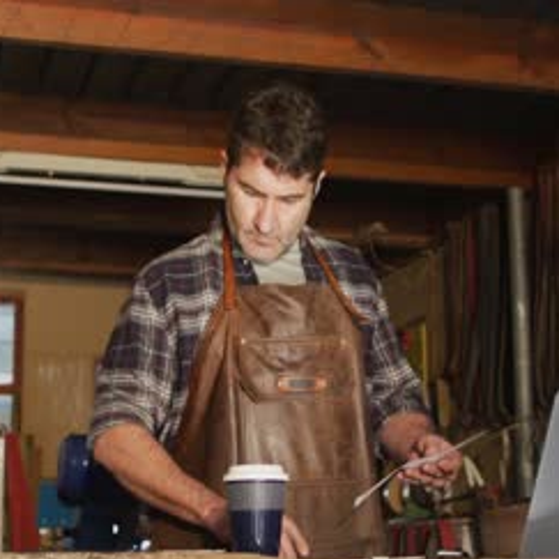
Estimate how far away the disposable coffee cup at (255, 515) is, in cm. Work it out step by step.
Opposite edges: (255, 463), (255, 553)
Real size across the view ~ 10.5 cm
Size in the image = 553 - 463 = 90 px
Focal length ~ 1240 px
Depth = focal length * real size / size in the image = 1240 * 10.5 / 90 = 144.7 cm
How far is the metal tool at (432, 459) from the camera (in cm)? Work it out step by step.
Opposite edges: (353, 503), (485, 429)
Real size across the view ~ 26.1 cm
Size in the image = sqrt((485 - 353)**2 + (503 - 429)**2) = 151 px
Depth = focal length * real size / size in the image = 1240 * 26.1 / 151 = 214.3 cm
